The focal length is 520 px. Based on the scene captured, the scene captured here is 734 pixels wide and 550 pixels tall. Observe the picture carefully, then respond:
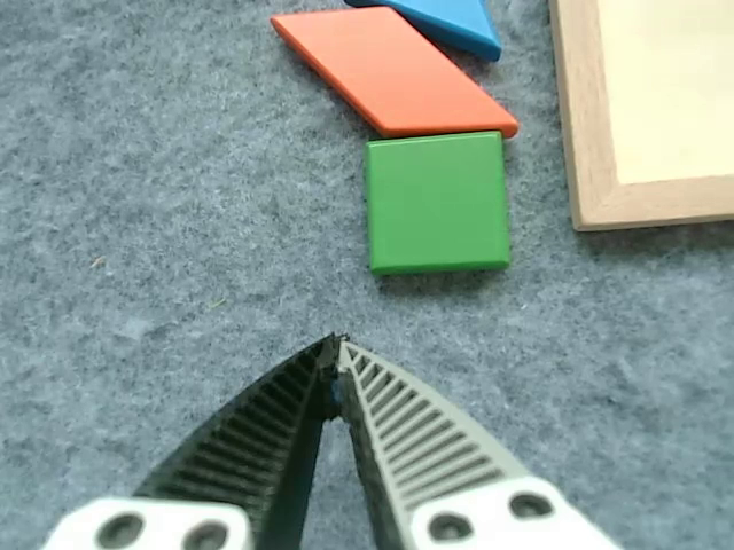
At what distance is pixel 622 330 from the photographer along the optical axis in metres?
0.13

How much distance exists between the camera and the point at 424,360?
0.445 feet

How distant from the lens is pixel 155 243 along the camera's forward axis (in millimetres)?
151

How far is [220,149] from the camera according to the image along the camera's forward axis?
0.15 m

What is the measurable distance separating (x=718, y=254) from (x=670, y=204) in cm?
1.9

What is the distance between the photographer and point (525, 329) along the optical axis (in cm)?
13.2

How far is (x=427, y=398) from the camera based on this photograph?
100 millimetres

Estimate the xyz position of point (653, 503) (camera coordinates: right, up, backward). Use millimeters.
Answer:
(67, -54, -122)

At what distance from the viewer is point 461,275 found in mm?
137

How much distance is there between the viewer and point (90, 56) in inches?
6.39

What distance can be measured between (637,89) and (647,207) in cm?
3.2

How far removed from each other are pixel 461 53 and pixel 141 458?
5.63 inches

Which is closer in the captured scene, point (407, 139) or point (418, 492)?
point (418, 492)

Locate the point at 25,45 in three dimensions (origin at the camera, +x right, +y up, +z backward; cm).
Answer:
(-11.0, 7.4, -16.7)

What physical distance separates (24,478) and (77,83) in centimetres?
12.0

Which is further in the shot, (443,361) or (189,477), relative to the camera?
(443,361)

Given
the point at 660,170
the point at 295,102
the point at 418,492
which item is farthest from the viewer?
the point at 295,102

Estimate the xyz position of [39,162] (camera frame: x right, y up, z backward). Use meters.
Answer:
(-0.101, 0.035, -0.161)

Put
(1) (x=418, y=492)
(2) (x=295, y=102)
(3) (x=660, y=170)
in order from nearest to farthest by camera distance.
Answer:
1. (1) (x=418, y=492)
2. (3) (x=660, y=170)
3. (2) (x=295, y=102)

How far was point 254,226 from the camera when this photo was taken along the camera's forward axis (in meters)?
0.15

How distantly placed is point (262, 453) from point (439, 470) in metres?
0.03

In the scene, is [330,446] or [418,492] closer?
[418,492]
